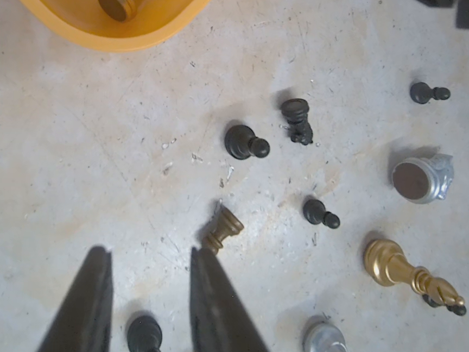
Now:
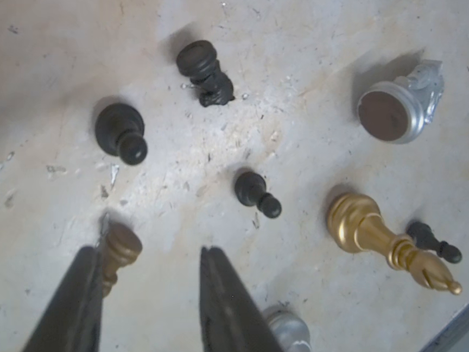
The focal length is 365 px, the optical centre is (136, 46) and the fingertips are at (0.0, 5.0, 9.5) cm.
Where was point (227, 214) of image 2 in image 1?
[295, 227]
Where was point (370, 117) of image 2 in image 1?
[401, 181]
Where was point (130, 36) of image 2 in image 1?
[254, 85]
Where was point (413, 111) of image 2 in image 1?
[433, 180]
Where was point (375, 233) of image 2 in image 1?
[401, 267]
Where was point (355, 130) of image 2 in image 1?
[389, 191]
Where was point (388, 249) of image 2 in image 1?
[411, 277]
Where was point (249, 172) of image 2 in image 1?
[315, 199]
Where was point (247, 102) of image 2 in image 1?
[318, 149]
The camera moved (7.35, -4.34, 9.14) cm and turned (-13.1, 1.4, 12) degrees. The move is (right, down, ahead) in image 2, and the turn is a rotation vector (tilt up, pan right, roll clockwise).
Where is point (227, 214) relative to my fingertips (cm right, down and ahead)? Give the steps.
Match in image 1: (295, 227)
Lens distortion: small
Corrected for the turn = (295, 227) rotated by (13.1, -1.4, -12) degrees = (297, 99)
Shift in y = 99 - 214 = -115 px
Pixels from centre = 99 - 46 = 53 px
Depth = (focal length · move down - pixels from centre · move ahead) / shift = (365 · (-4.34) - 53 · 9.14) / (-115) = (-1584.1 - 484.42) / (-115) = -2068.52 / (-115) = 18.0 cm
Right of the camera ≈ 4.4 cm
Down from the camera ≈ 7.7 cm
Offset = (right, down, depth) - fingertips = (4.4, 7.7, 18.0) - (0.0, 5.0, 9.5) = (4.4, 2.7, 8.5) cm
Between the fingers? no
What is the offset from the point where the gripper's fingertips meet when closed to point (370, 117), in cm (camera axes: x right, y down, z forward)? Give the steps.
Match in image 1: (401, 181)
Lens distortion: small, but non-square pixels can throw off triangulation
Estimated depth ≈ 18.0 cm
Right of the camera ≈ 11.5 cm
Down from the camera ≈ 3.3 cm
Offset = (right, down, depth) - fingertips = (11.5, 3.3, 18.0) - (0.0, 5.0, 9.5) = (11.5, -1.7, 8.5) cm
Between the fingers? no
